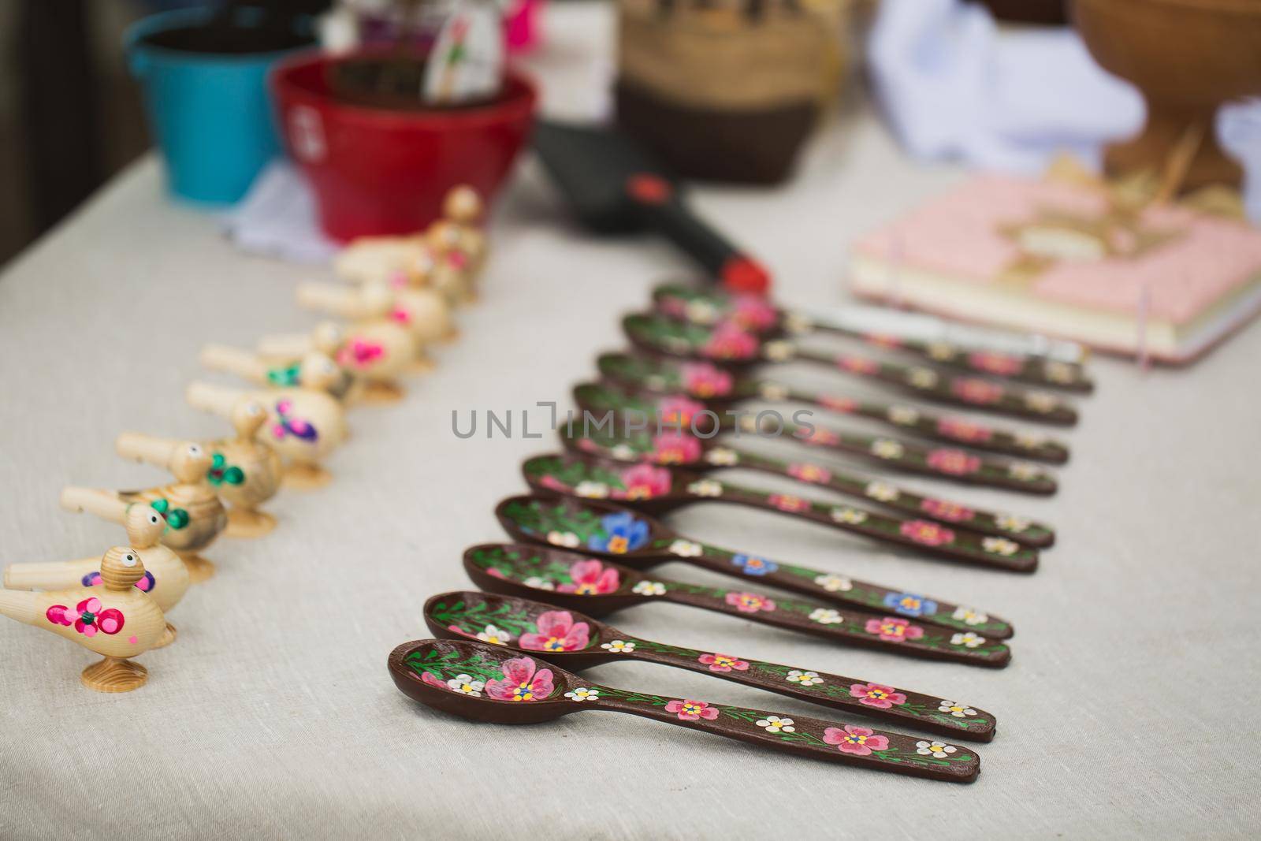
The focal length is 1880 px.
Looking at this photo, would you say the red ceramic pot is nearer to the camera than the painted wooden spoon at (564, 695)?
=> No.
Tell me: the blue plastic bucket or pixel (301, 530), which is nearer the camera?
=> Pixel (301, 530).
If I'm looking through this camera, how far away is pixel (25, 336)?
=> 85 cm.
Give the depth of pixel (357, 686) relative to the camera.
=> 65 cm.
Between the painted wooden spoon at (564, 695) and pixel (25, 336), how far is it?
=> 35 cm.
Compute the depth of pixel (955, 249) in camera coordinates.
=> 93 cm.
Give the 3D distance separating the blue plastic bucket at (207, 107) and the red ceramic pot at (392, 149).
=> 12 cm.
